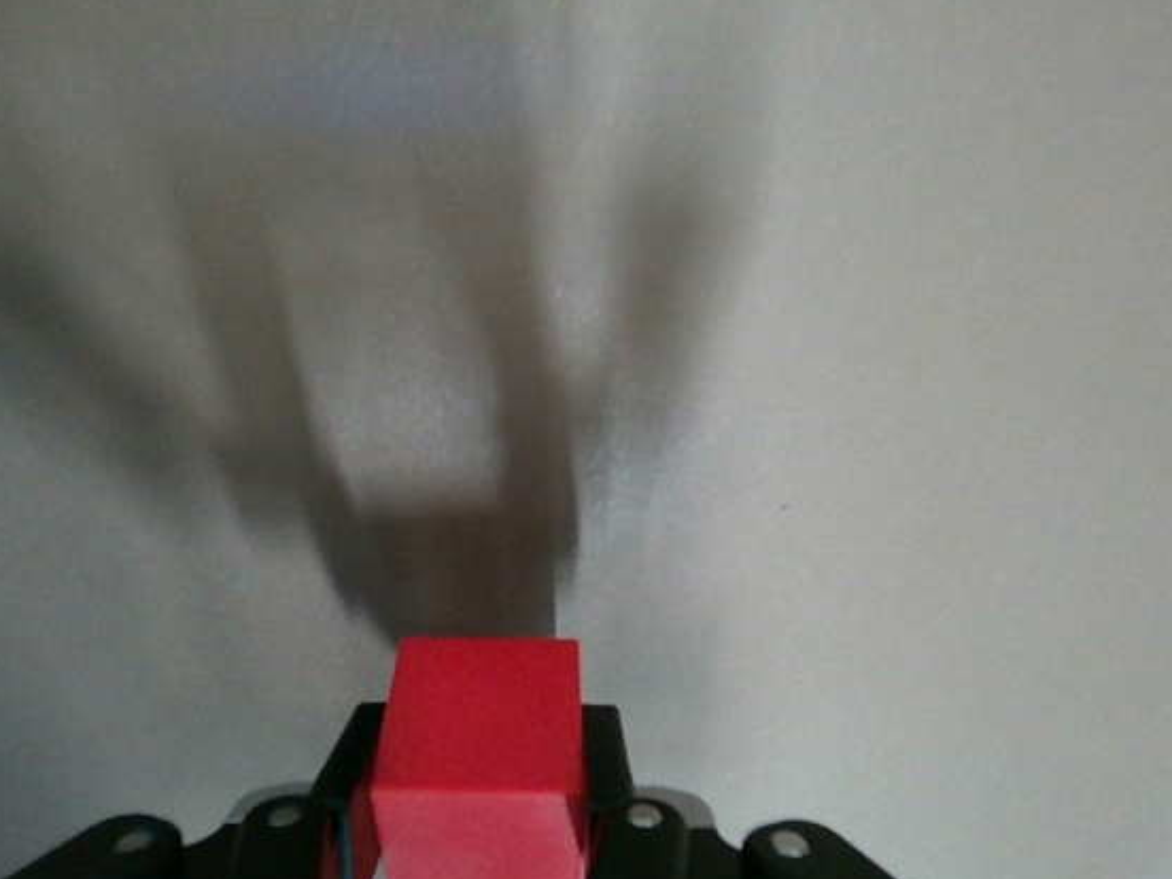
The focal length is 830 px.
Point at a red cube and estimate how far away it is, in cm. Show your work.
Pixel: (480, 780)
Opposite edges: (374, 772), (584, 772)
Size in the image = 584 - 374 = 210 px
Real size ~ 3.4 cm
Depth = focal length * real size / size in the image = 830 * 3.4 / 210 = 13.4 cm
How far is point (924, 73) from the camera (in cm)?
12.8
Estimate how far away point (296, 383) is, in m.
0.147
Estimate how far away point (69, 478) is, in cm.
15.4
